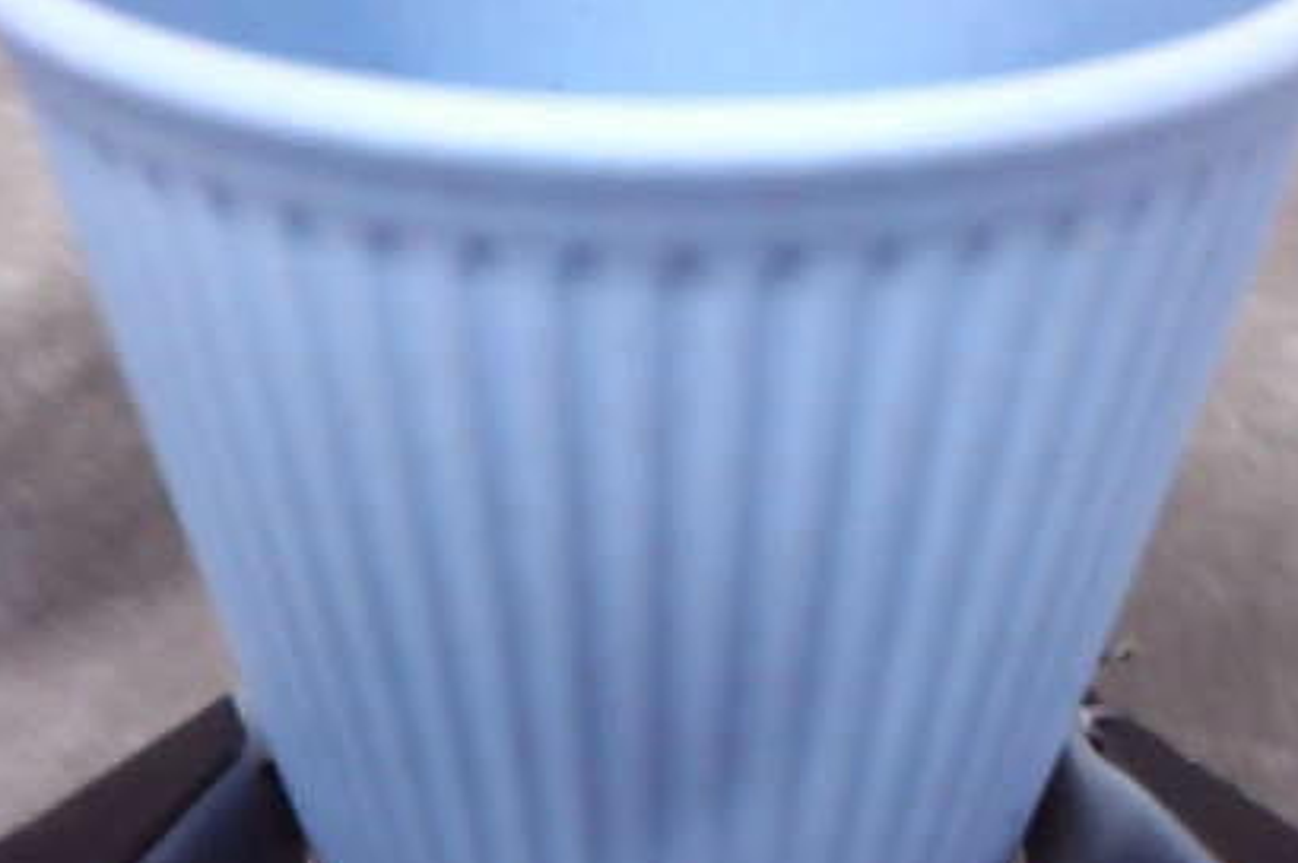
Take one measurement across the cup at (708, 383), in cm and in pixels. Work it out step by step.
Real size ≈ 6.1 cm
Opposite edges: (211, 581), (1294, 152)
Size in the image = sqrt((1294 - 211)^2 + (581 - 152)^2) = 1165 px
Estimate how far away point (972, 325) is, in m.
0.060
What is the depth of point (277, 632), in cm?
8.1
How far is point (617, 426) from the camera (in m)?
0.061
